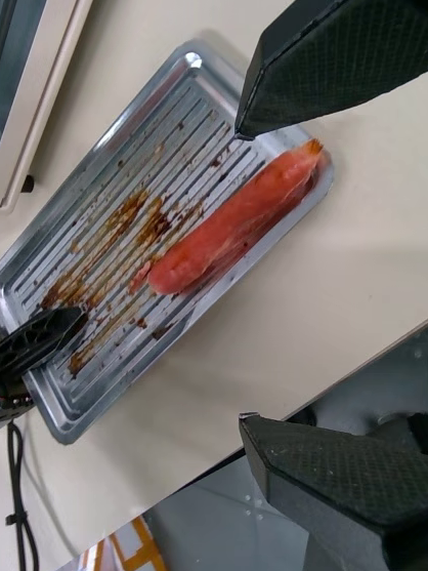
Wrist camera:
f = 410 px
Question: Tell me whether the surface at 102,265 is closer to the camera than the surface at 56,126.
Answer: yep

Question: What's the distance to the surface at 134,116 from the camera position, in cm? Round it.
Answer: 26

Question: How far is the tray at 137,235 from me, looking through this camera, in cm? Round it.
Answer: 26

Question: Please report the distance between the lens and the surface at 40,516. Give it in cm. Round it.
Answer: 38

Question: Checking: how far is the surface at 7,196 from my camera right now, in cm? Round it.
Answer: 35

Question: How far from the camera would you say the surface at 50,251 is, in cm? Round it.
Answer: 29

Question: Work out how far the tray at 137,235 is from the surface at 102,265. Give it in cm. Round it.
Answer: 3

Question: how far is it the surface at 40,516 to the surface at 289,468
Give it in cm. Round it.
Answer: 40

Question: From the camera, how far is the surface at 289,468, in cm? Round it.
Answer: 7

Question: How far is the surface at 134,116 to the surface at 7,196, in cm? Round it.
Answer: 16

